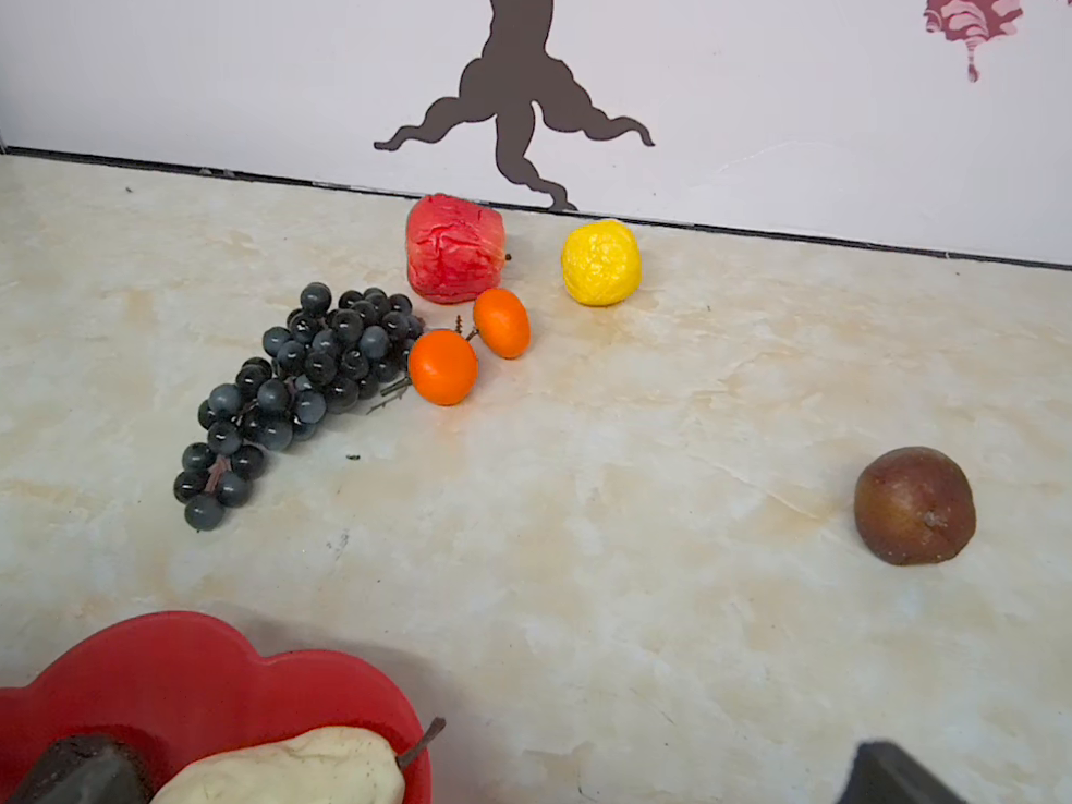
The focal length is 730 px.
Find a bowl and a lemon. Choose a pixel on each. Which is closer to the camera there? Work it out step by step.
Bowl: at (167, 682), depth ≈ 28.8 cm
Lemon: at (603, 259), depth ≈ 49.3 cm
Comparison: 28.8 < 49.3
Closer to the camera: bowl
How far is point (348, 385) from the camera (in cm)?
42.4
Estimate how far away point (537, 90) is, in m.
0.62
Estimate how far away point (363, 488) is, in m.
0.41
